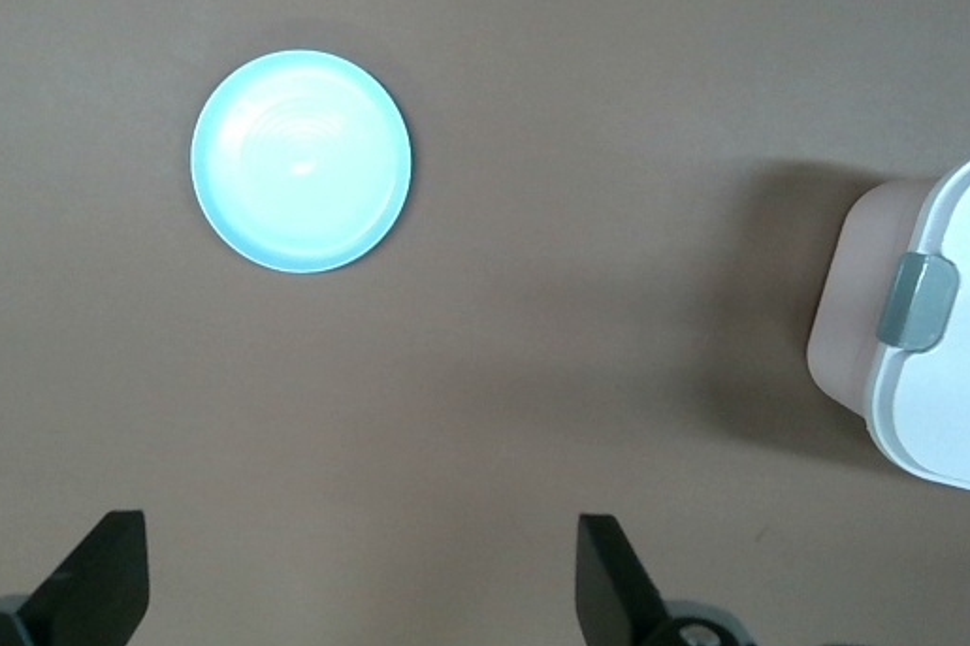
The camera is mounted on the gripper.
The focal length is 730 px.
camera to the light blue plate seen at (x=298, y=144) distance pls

~61.9 centimetres

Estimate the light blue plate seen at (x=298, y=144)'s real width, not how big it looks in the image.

~18.4 centimetres

